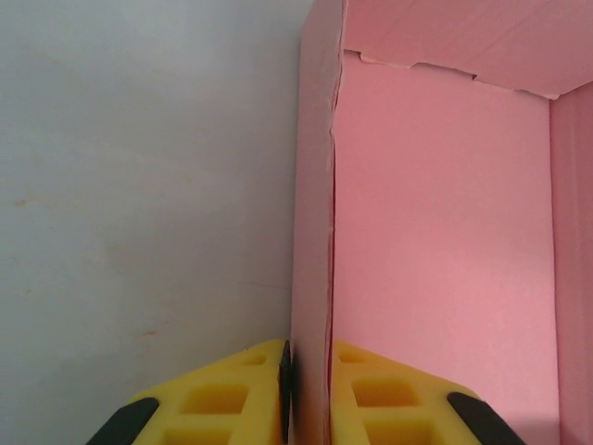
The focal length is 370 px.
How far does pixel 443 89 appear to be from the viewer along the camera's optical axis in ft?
0.39

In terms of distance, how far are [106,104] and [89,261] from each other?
0.04 m

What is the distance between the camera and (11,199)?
8.3 centimetres

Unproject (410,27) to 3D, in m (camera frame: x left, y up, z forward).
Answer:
(-0.031, 0.054, 0.100)

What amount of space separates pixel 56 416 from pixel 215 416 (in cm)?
5.0

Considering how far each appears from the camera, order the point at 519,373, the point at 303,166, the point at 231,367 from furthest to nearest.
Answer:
1. the point at 519,373
2. the point at 303,166
3. the point at 231,367

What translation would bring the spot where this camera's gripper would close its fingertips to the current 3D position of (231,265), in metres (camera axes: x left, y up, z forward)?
(0.019, 0.023, 0.004)

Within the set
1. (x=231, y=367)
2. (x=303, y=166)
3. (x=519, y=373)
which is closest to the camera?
(x=231, y=367)

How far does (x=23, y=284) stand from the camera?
82 millimetres

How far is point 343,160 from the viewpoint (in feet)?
0.35

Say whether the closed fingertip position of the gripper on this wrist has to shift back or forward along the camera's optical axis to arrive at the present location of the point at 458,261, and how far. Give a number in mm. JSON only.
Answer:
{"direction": "forward", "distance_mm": 25}

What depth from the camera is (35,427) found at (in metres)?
0.08

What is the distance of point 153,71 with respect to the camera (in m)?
0.10

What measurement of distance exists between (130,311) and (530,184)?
13.4 centimetres

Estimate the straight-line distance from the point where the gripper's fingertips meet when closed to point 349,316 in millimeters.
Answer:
20

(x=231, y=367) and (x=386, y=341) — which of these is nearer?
(x=231, y=367)

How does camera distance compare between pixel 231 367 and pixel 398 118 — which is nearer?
pixel 231 367

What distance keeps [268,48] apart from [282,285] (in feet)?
0.22

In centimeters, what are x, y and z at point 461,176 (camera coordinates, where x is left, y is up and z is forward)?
(-5.5, 1.5, 12.0)

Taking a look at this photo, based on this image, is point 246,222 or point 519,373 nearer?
point 246,222

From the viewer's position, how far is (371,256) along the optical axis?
10.9 cm

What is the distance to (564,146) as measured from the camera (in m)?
0.13

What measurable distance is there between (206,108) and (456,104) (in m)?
0.08

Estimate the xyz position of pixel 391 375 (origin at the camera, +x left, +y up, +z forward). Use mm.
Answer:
(-18, -30, 71)

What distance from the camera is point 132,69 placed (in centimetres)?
9.3

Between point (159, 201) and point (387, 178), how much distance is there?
6.6cm

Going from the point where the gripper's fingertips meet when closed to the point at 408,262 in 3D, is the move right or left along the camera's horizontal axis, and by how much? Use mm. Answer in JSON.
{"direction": "right", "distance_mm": 33}
